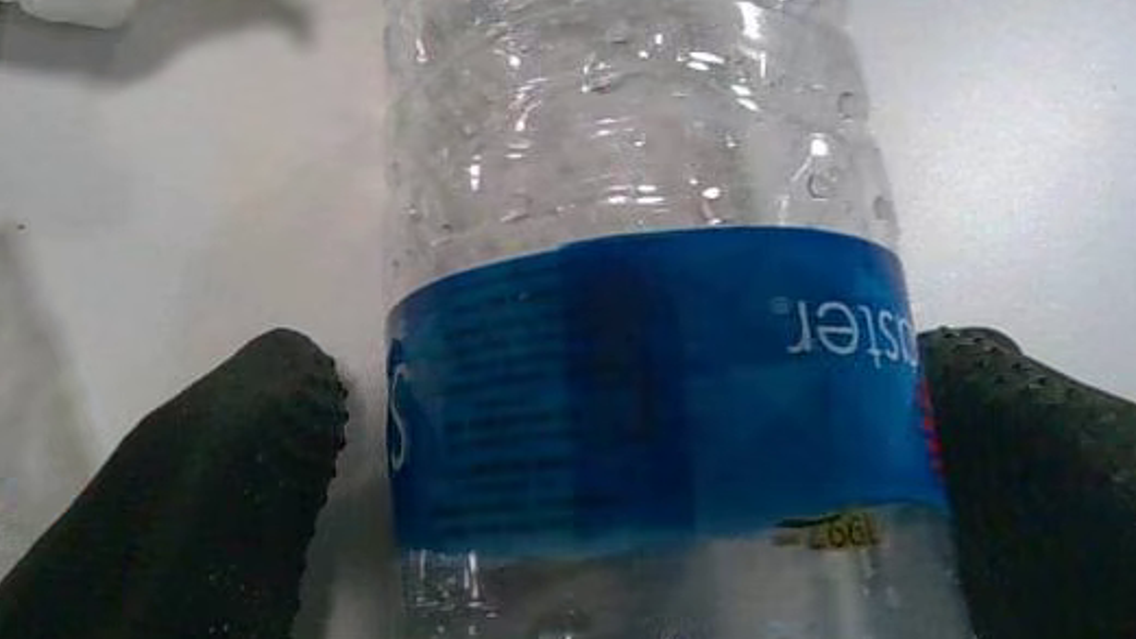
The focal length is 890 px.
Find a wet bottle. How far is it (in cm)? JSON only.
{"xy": [650, 347], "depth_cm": 7.5}
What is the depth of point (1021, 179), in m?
0.13
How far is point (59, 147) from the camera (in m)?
0.14
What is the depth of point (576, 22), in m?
0.09
